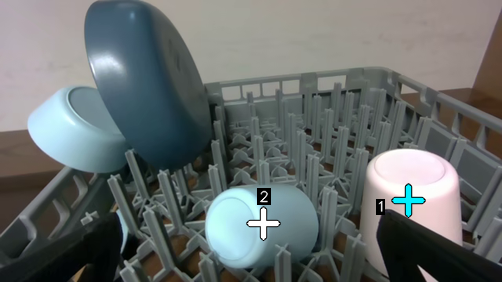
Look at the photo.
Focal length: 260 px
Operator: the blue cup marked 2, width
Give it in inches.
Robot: 2.5 in.
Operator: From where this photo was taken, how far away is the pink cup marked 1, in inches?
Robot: 6.6 in.
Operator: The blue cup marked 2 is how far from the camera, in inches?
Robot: 7.1 in.
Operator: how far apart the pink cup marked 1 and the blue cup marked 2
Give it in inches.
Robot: 3.9 in.
